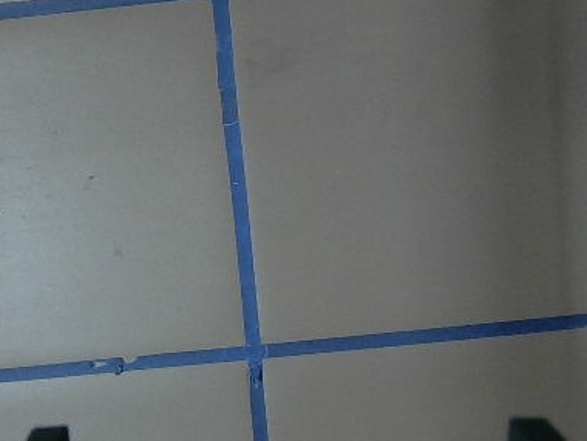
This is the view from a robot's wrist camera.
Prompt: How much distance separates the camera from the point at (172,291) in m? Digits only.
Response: 0.478

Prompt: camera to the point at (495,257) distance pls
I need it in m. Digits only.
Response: 0.488

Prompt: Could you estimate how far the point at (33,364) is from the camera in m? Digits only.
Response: 0.483

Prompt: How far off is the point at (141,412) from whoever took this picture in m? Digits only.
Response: 0.497

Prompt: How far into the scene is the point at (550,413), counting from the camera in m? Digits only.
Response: 0.518

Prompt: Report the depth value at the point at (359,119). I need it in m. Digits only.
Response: 0.459

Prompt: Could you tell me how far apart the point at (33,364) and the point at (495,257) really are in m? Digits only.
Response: 0.318

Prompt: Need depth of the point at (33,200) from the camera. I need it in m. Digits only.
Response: 0.456

